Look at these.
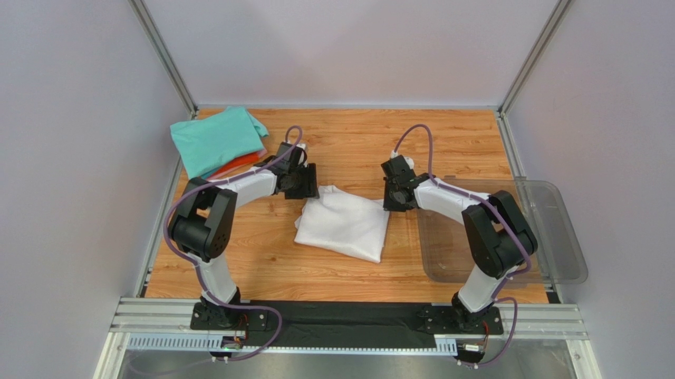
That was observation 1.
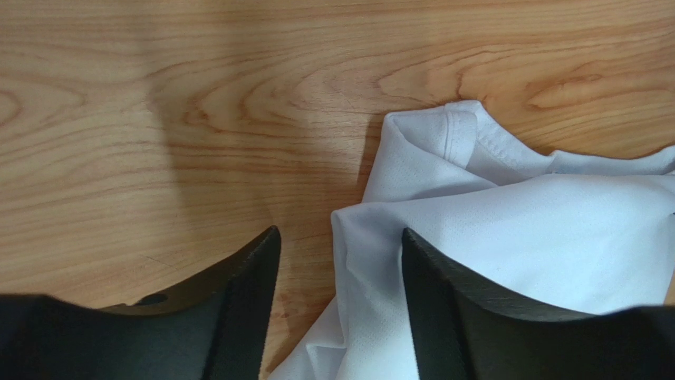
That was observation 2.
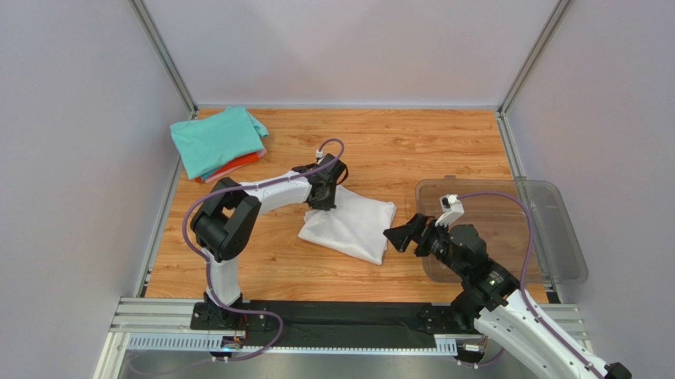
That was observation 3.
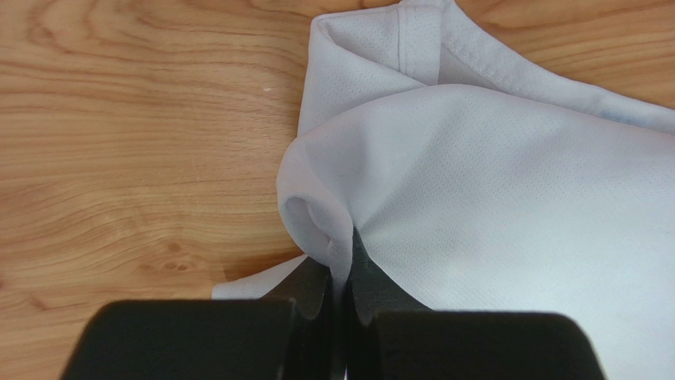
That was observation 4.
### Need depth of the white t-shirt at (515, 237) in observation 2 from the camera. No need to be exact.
Close to 16 cm.

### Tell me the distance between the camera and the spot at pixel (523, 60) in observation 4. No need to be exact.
Looks like 13 cm.

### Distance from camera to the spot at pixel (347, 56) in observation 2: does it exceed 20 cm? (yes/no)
No.

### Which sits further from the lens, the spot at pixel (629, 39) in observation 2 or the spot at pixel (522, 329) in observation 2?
The spot at pixel (629, 39) in observation 2 is the farther one.

